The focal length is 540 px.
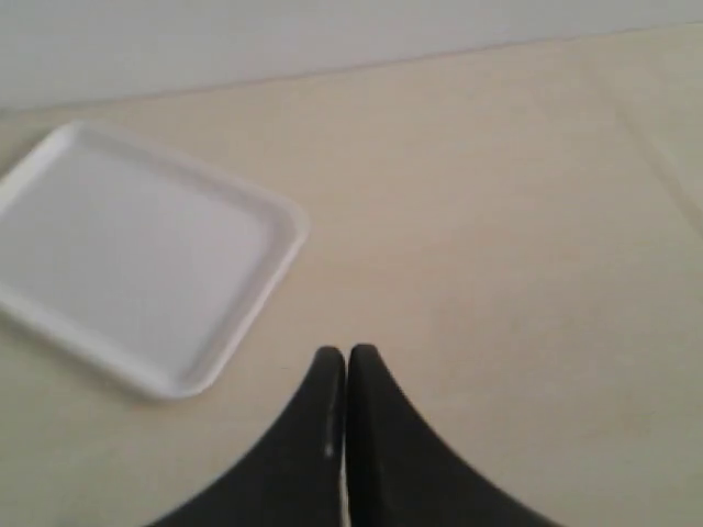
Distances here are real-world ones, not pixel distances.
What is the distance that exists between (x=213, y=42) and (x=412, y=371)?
1.153ft

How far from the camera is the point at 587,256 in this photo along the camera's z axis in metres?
0.454

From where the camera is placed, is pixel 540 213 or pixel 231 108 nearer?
pixel 540 213

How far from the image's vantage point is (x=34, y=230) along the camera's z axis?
46.5cm

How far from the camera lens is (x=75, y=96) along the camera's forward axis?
53.8 centimetres

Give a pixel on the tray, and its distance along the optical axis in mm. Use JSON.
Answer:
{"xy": [132, 251], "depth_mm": 453}

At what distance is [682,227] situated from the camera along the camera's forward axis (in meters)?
0.470

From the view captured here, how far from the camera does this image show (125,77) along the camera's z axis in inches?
20.88

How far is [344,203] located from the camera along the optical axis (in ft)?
1.581

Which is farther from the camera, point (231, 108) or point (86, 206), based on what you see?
point (231, 108)

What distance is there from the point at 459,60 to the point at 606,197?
0.703 feet

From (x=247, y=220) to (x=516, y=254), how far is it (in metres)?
0.231

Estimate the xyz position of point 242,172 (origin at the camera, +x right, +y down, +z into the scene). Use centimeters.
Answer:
(-9.9, -6.3, 50.1)

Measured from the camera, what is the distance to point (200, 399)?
15.40 inches

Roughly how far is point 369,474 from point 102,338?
0.390 m

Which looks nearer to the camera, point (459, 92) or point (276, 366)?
point (276, 366)

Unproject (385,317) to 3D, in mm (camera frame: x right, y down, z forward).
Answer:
(28, 61, 423)

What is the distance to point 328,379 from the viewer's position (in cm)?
9.8
